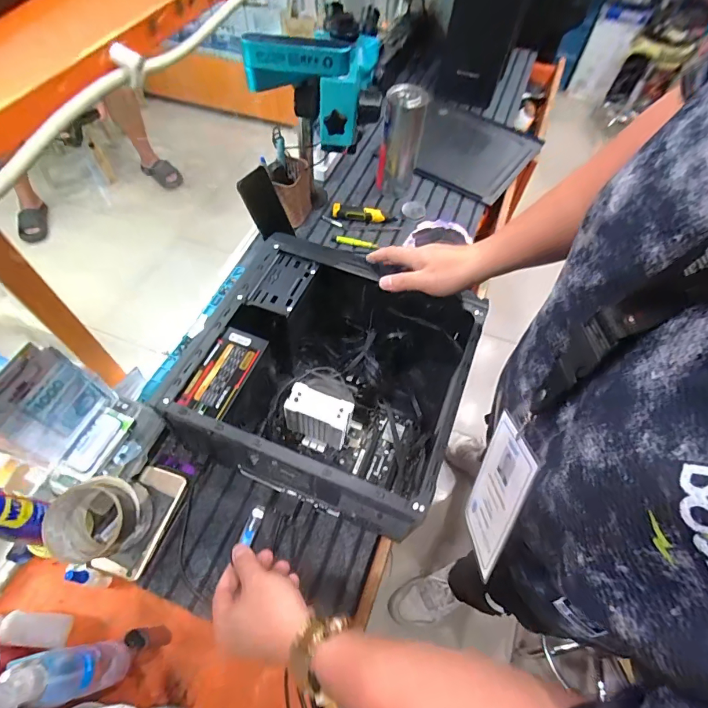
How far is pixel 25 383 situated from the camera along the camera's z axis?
447mm

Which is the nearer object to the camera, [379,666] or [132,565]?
[379,666]

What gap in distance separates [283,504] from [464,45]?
1293 mm

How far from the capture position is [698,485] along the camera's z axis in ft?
0.588

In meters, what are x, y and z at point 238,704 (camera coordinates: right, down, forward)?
(-0.140, 0.425, 0.464)

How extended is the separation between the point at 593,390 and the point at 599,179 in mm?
300

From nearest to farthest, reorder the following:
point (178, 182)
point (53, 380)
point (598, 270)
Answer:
point (598, 270) → point (53, 380) → point (178, 182)

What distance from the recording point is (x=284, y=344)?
0.685m

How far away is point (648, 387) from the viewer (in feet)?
0.750

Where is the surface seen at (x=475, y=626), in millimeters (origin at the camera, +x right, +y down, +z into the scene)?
(373, 843, 1228)

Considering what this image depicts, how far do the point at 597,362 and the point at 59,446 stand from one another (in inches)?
23.23

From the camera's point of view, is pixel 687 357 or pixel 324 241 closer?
pixel 687 357

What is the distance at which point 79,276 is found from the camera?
192.6cm

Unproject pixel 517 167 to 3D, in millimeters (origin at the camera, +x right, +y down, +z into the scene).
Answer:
(410, -467, 1078)

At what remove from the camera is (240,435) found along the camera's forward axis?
47.2 cm

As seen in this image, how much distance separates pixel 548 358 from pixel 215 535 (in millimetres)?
485

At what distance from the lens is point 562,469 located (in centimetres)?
27.6

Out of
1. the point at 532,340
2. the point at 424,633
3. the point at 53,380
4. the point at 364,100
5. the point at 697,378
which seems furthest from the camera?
the point at 424,633

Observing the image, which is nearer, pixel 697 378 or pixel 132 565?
pixel 697 378

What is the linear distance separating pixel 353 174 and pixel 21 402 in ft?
2.807

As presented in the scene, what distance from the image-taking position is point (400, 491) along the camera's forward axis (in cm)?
58.8

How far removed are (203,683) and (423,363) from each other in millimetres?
567

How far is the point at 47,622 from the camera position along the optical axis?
0.477 m
